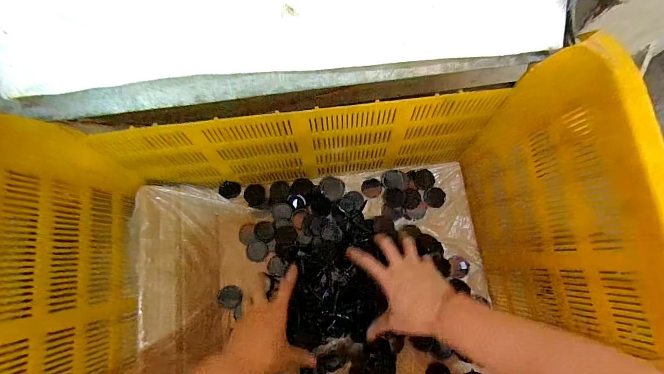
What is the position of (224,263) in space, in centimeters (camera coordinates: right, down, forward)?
(-17.0, 12.1, 50.8)

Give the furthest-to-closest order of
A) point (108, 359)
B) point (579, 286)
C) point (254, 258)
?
1. point (254, 258)
2. point (108, 359)
3. point (579, 286)

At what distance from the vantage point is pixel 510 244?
0.455m

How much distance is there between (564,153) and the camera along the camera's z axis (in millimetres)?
349

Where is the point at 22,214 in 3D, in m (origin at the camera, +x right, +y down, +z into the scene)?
(-0.305, 0.027, 0.316)

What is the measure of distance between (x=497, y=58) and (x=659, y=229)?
20.9 cm

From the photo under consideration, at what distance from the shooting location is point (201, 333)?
1.527 feet

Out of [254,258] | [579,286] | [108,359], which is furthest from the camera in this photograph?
[254,258]

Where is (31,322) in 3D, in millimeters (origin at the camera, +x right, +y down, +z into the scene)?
(-292, 132, 312)

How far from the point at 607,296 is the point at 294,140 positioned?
1.238 ft

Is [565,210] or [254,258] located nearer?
[565,210]

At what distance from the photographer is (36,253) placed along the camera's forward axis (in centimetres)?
32.4

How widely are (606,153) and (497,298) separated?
0.274 meters

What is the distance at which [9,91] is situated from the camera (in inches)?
11.60

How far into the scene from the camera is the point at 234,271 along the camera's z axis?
1.686ft

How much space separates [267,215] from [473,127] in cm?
33.7

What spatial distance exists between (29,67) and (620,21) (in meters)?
0.669

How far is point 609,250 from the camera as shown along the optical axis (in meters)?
0.310

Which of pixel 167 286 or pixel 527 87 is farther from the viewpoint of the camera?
pixel 167 286

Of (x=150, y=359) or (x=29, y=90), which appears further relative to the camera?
(x=150, y=359)

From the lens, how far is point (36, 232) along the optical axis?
0.326m

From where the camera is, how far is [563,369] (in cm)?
24.9

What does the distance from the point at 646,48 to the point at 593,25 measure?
16.0 cm
